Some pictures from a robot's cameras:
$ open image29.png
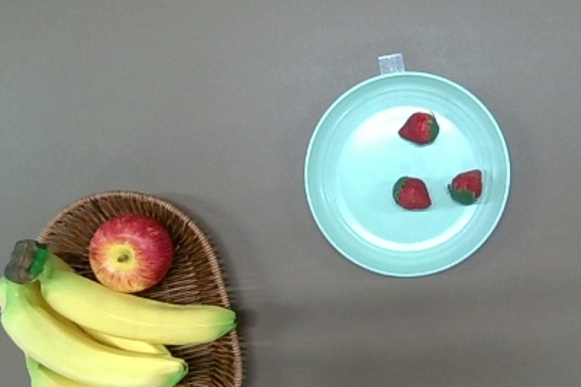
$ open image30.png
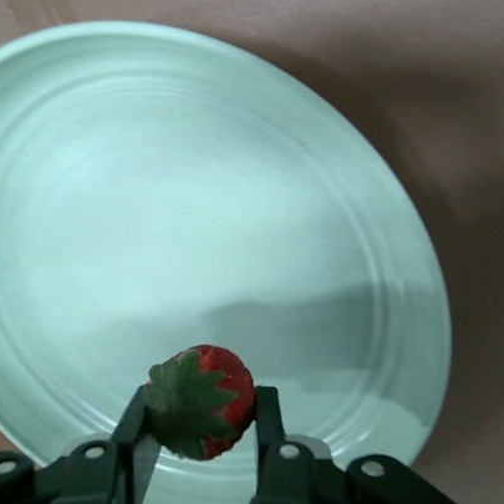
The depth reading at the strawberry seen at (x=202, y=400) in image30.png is 13.7 cm.
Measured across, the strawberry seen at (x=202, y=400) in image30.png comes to 3.2 cm.
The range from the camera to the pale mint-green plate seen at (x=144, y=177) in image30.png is 16.7 cm.
